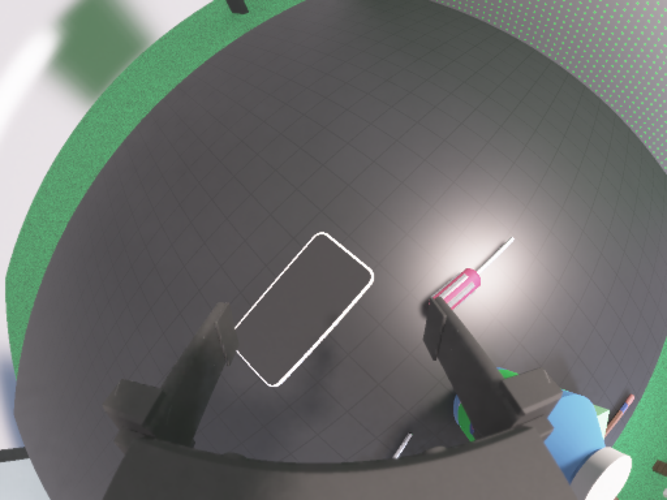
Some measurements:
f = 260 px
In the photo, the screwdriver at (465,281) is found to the right of the gripper.
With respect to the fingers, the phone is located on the left.
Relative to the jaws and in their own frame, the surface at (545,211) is 9.0 inches right, 1.3 inches up and 4.7 inches forward.
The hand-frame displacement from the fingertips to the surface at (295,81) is 1.8 inches left, 7.5 inches up and 11.2 inches forward.
